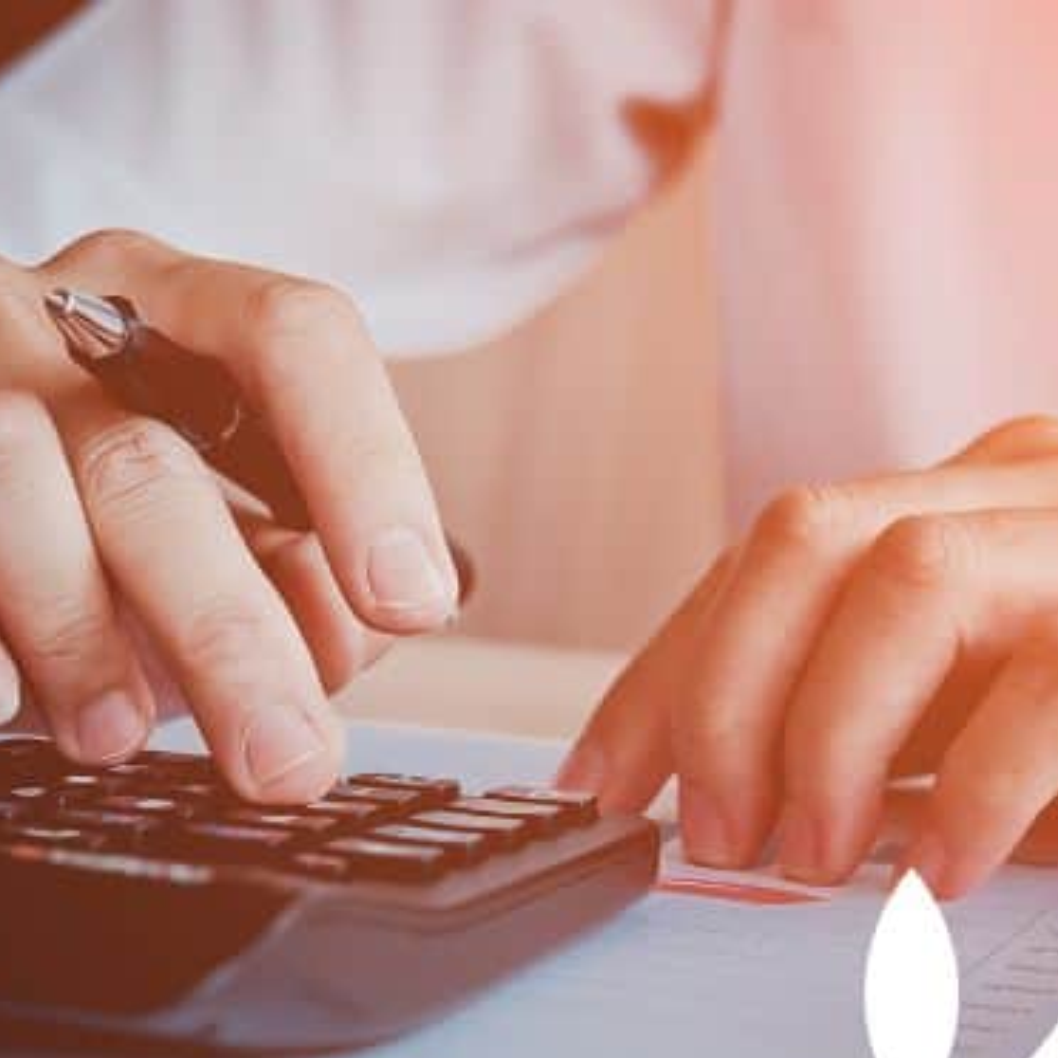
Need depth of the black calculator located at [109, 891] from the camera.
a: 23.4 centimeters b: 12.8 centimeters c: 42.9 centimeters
c
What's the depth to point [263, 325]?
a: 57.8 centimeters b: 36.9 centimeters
a
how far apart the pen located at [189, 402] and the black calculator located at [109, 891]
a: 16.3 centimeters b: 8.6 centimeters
a
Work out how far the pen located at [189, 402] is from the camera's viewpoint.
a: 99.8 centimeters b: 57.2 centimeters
b
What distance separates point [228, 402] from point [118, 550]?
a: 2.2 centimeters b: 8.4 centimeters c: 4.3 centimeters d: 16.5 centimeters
c
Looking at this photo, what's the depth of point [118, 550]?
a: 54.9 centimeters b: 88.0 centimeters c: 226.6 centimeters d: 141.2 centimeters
a
